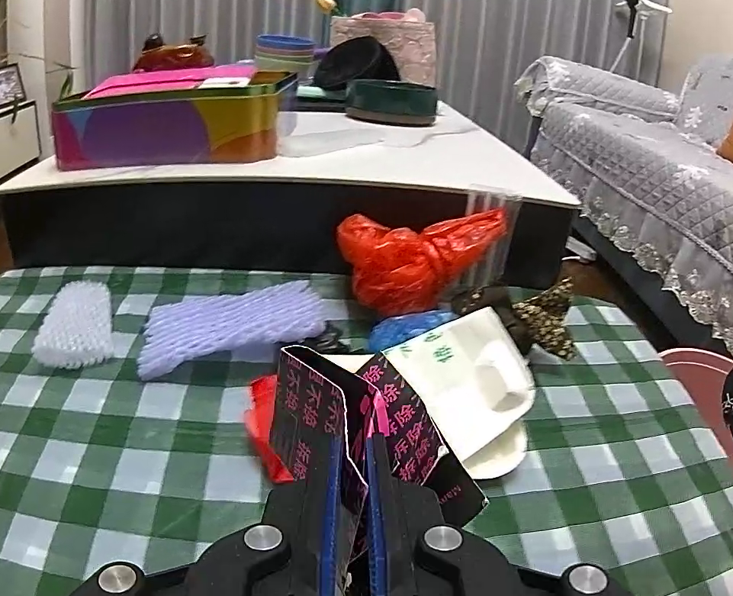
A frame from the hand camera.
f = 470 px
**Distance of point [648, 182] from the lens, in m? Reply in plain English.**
Point [648, 182] lies at roughly 0.985 m from the camera.

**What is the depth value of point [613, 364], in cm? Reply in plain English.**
The z-distance from the camera to point [613, 364] is 36.6 cm.

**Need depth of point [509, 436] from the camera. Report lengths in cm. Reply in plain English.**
In camera coordinates, point [509, 436] has a depth of 26.3 cm.

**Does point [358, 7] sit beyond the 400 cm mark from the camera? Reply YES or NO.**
NO

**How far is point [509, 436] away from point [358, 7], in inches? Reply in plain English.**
In the real scene, point [509, 436] and point [358, 7] are separated by 80.6 in, point to point.

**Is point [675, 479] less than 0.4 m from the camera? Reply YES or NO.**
YES

